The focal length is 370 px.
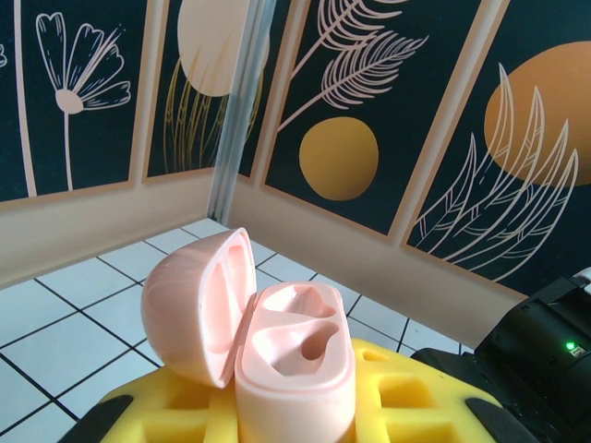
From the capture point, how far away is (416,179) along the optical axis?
719 mm

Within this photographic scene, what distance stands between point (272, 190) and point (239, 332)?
0.80m

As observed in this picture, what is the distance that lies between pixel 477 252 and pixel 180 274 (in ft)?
2.42

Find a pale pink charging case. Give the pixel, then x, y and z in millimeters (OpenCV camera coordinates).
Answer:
[295,354], at (0, 26, 71)

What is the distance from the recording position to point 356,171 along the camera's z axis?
76.7 cm

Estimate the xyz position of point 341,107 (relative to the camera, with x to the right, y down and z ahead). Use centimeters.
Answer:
(9.8, -23.9, 74.9)

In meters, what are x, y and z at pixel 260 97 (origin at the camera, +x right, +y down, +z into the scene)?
(-0.074, -0.284, 0.821)

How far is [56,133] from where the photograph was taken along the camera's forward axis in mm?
505

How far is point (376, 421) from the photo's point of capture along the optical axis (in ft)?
0.19

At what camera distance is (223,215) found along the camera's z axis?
3.034 feet

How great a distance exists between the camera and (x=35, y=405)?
1.191 ft

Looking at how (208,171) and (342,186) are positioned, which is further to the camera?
(208,171)

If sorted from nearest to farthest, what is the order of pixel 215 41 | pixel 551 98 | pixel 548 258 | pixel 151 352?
pixel 151 352 < pixel 551 98 < pixel 548 258 < pixel 215 41

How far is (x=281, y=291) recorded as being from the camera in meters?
0.09

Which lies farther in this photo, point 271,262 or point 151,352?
point 271,262

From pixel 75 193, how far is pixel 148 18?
0.29 m

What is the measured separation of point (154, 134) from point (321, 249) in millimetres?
427

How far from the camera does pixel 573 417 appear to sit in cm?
21.0
